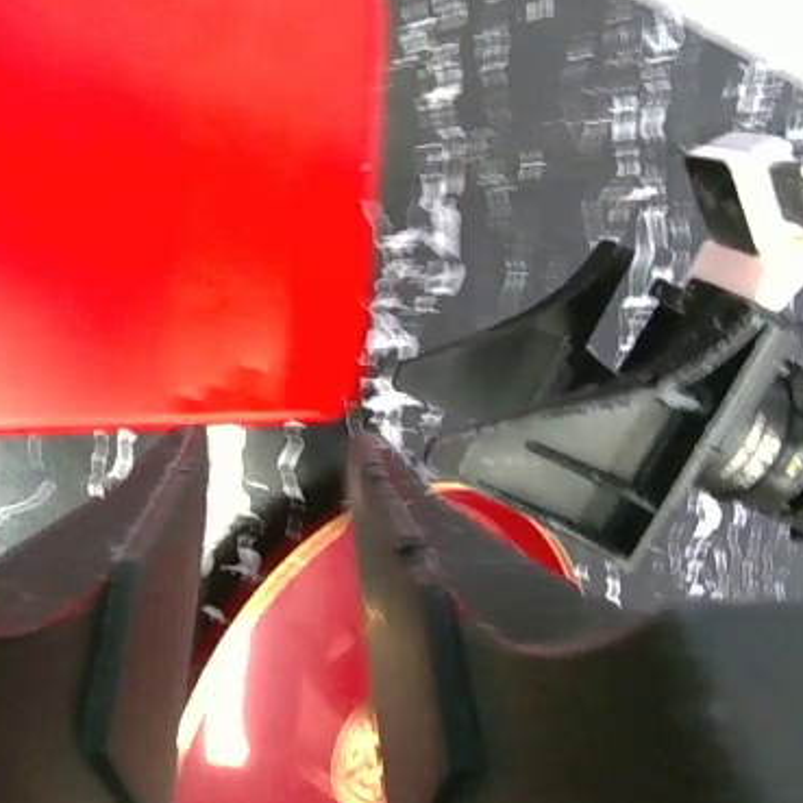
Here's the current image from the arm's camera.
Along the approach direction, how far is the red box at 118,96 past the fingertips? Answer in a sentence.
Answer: I'd say 160 mm.
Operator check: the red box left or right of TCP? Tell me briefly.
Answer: Left.
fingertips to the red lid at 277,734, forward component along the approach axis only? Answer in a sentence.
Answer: That'd be 38 mm.
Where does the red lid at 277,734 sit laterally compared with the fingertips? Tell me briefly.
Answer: Approximately 4 mm to the left.
